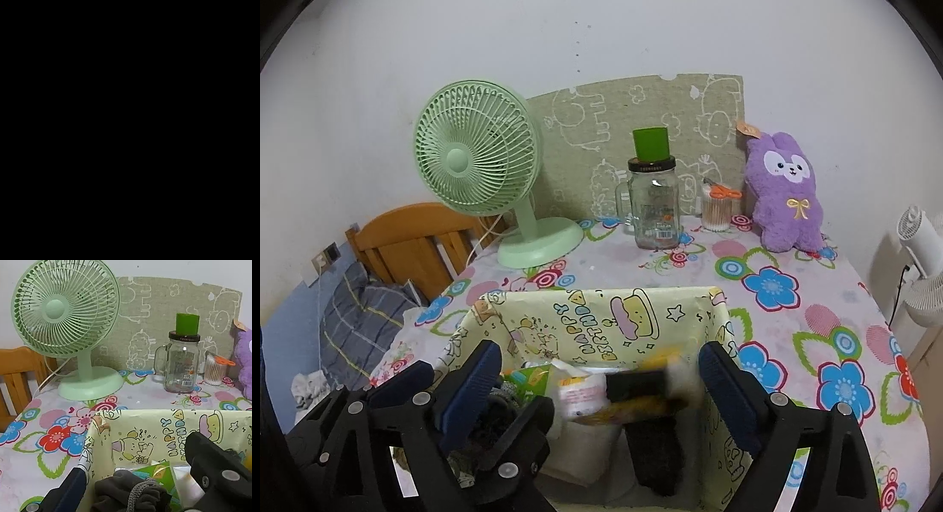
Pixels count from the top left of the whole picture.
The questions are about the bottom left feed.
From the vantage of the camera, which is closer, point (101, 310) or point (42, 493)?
point (42, 493)

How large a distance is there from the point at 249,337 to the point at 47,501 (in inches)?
21.55

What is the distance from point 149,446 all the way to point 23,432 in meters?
0.258

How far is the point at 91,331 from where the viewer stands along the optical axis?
326 millimetres

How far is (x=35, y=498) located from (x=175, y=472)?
188 millimetres

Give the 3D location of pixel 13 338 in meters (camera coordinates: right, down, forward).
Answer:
(-0.395, -0.184, 0.545)

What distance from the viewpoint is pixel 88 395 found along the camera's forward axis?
0.410 metres

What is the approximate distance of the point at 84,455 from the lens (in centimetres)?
13.7

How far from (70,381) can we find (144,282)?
32.7 centimetres

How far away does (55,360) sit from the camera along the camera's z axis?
56.0 cm

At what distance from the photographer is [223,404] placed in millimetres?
379

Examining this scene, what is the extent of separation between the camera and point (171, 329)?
1.635 ft

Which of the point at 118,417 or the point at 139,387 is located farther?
the point at 139,387

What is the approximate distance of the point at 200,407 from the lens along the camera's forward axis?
36.7 cm

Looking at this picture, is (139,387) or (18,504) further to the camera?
(139,387)

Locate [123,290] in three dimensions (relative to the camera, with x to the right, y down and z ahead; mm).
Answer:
(-15, -269, 467)

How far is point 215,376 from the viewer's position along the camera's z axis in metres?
0.456
